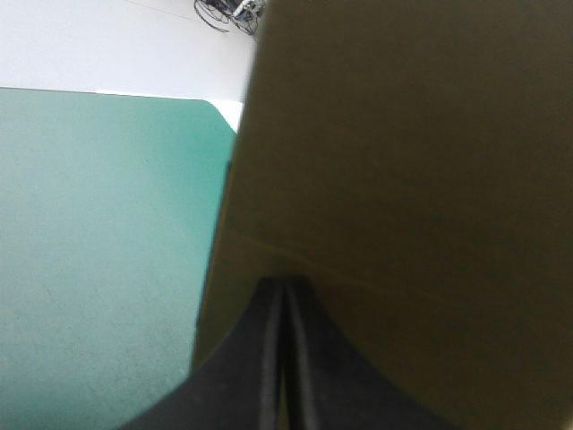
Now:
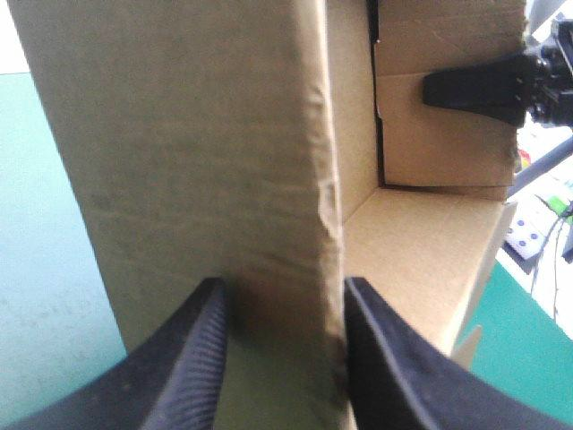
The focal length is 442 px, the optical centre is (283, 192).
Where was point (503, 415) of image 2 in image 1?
on the gripper
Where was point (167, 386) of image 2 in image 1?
on the gripper
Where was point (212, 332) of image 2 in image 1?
on the gripper
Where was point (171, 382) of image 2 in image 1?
on the gripper
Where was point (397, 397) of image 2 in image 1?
on the gripper
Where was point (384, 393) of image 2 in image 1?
on the gripper
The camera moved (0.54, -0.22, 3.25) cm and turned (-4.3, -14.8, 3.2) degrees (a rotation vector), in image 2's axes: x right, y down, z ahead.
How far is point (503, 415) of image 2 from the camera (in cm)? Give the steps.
Match in image 1: it moves with the camera, so can't triangulate
Estimated depth ≈ 6.1 cm
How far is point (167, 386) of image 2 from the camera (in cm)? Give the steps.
Match in image 1: it moves with the camera, so can't triangulate
Estimated depth ≈ 6.9 cm
